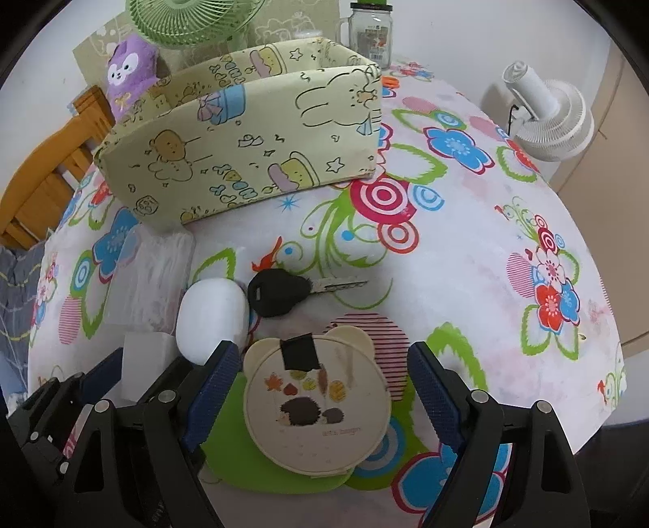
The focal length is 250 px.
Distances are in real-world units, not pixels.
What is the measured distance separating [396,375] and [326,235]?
102 mm

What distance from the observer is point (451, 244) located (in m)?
0.163

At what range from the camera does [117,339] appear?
14.7cm

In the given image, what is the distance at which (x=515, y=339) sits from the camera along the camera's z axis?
130 millimetres

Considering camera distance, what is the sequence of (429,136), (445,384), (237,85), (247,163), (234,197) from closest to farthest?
(445,384) < (237,85) < (247,163) < (234,197) < (429,136)

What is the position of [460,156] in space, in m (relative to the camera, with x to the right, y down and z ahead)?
(0.142, -0.125, 0.207)

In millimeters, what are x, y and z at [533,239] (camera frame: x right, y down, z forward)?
(187, -34, 161)

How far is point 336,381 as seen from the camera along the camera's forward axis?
0.378 feet

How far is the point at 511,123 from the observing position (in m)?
0.413

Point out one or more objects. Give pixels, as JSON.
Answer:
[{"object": "beige panel", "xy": [604, 134]}, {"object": "plain white wall", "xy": [466, 36]}, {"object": "white floor fan", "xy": [547, 118]}]

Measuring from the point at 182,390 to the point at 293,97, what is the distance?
15.1cm

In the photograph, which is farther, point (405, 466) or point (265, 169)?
point (265, 169)

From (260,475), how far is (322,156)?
0.202 m

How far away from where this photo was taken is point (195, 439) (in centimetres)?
6.0

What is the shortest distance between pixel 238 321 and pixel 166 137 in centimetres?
11.7

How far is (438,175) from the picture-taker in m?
0.194

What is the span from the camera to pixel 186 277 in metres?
0.162

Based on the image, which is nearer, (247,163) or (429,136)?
(247,163)
